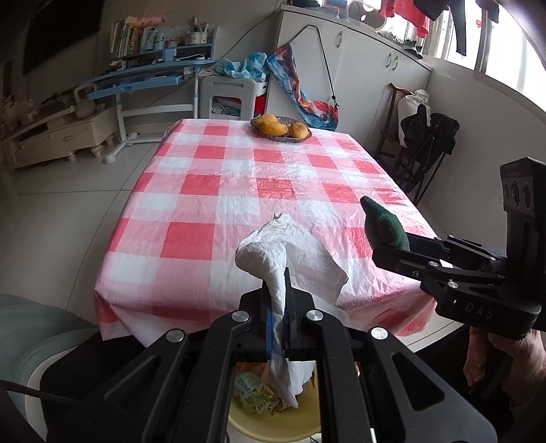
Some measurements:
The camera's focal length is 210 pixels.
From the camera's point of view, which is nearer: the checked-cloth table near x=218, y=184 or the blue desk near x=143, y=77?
The checked-cloth table
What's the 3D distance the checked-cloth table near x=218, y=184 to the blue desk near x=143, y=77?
99.6 centimetres
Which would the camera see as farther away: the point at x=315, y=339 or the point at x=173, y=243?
The point at x=173, y=243
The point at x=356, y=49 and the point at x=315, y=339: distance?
149.3 centimetres
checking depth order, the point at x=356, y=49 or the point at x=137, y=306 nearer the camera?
The point at x=137, y=306
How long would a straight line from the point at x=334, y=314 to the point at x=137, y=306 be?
16.8 centimetres
